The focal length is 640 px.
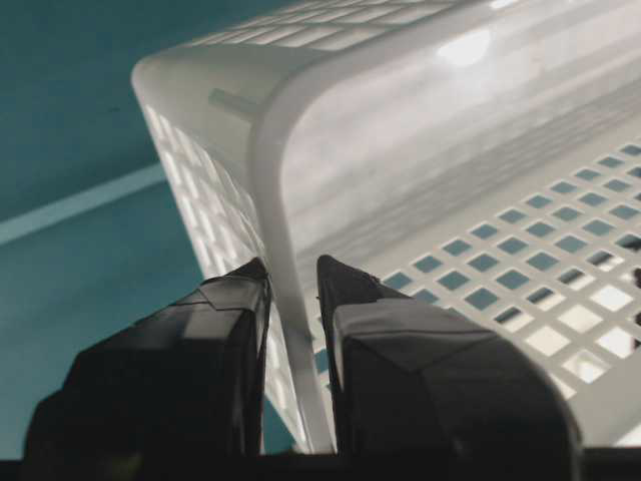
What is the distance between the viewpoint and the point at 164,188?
1.440 feet

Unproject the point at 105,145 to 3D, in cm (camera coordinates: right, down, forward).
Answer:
(-13.1, -5.8, 40.9)

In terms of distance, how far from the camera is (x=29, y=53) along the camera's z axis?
0.37 metres

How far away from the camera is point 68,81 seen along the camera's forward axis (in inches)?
15.16

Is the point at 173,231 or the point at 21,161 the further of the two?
the point at 173,231

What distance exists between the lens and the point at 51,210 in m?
0.41

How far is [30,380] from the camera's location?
43.2 centimetres

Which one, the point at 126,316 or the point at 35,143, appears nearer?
the point at 35,143

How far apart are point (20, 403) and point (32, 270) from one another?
9.6 centimetres

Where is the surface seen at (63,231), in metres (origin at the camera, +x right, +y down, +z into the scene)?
(-0.160, -0.003, 0.415)

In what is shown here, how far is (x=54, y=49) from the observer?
375 millimetres

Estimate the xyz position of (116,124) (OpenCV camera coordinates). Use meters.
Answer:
(-0.123, -0.072, 0.408)

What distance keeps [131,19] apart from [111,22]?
0.041 feet

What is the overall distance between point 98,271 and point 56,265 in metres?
0.03

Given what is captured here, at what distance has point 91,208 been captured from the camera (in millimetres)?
419

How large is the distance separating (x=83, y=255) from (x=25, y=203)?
51 millimetres

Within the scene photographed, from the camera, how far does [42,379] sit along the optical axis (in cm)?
43.7

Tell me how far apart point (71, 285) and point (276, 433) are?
21.7 cm

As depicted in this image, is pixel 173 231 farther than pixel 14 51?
Yes

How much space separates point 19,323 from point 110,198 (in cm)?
10.1

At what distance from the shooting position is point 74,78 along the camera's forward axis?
38.6cm
